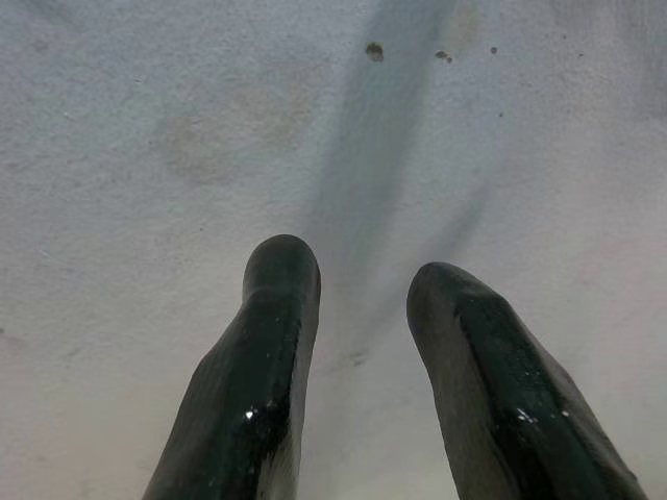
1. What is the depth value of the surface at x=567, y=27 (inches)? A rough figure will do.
The surface at x=567, y=27 has a depth from the camera of 9 in.
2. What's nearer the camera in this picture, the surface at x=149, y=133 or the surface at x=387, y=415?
Of the surface at x=149, y=133 and the surface at x=387, y=415, the lower depth value goes to the surface at x=149, y=133.
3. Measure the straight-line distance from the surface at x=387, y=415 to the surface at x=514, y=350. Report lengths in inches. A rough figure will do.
In the real scene, the surface at x=387, y=415 and the surface at x=514, y=350 are separated by 12 in, point to point.
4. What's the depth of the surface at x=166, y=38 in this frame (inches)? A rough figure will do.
In camera coordinates, the surface at x=166, y=38 has a depth of 7 in.
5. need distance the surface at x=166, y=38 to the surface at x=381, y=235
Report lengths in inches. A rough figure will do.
Going straight from the surface at x=166, y=38 to the surface at x=381, y=235 covers 6 in.
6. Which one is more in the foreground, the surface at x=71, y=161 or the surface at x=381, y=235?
Out of the surface at x=71, y=161 and the surface at x=381, y=235, closest to the camera is the surface at x=71, y=161.
